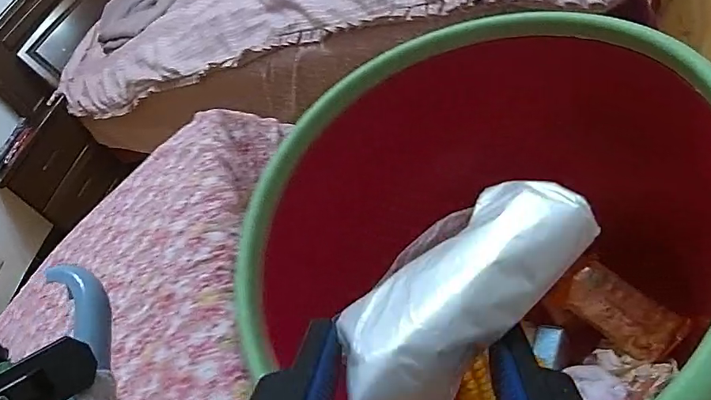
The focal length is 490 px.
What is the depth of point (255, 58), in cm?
80.0
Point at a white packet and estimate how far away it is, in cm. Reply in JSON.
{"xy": [412, 338], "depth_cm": 10.0}
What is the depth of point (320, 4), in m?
0.694
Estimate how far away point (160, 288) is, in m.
0.291
